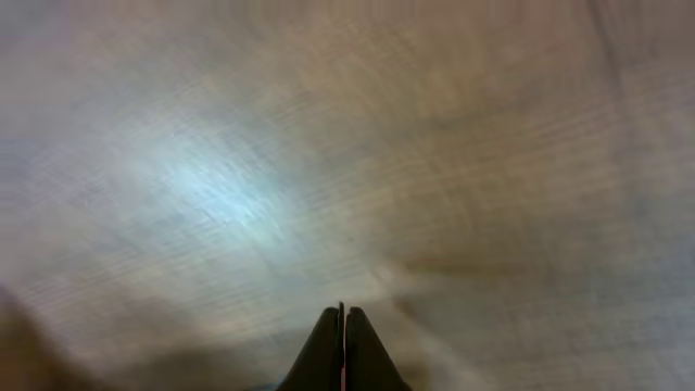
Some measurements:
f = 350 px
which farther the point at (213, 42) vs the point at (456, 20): The point at (213, 42)
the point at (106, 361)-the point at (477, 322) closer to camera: The point at (477, 322)
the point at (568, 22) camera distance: 9.0 centimetres
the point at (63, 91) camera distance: 15.1 centimetres
